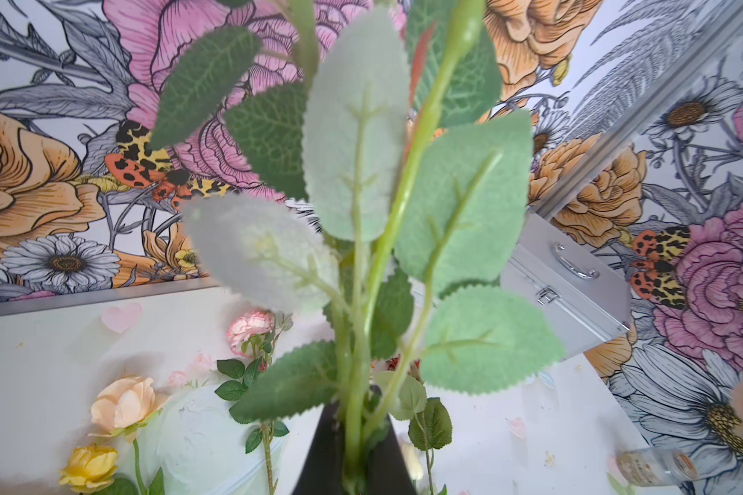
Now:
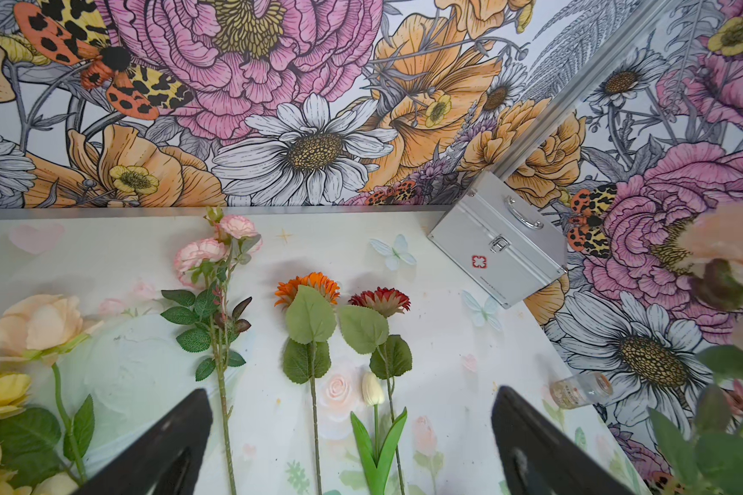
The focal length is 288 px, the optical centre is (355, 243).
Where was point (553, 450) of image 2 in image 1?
on the gripper
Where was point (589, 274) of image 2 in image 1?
[661, 326]
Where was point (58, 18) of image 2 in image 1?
[135, 159]
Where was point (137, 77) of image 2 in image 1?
[194, 187]
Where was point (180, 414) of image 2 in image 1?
on the gripper
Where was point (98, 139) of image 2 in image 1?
[165, 233]
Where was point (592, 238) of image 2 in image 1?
[663, 286]
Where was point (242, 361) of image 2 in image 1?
[286, 431]
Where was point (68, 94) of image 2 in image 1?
[143, 207]
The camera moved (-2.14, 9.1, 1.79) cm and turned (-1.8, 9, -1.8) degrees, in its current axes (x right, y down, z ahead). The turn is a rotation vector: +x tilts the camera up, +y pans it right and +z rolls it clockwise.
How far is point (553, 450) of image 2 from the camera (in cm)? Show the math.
In image 1: it moves with the camera, so can't triangulate
Depth by eye ≈ 6.9 cm
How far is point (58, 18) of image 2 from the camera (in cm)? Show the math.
In image 1: (135, 159)
Lens distortion: small, but non-square pixels can throw off triangulation
Depth by eye ≈ 27.9 cm
